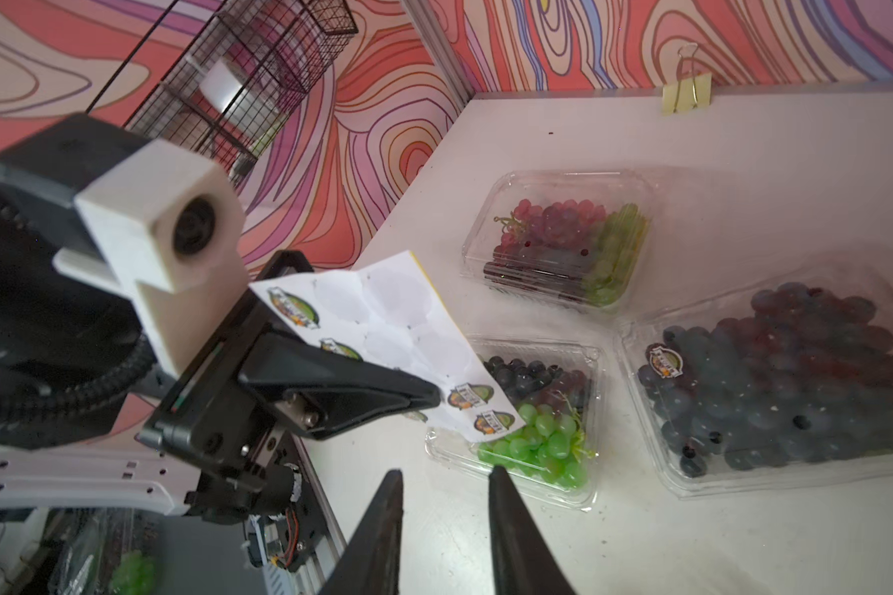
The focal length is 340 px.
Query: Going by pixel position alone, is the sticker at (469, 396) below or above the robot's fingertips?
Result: above
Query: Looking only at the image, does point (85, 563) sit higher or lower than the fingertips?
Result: lower
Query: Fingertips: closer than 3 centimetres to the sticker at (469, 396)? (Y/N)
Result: N
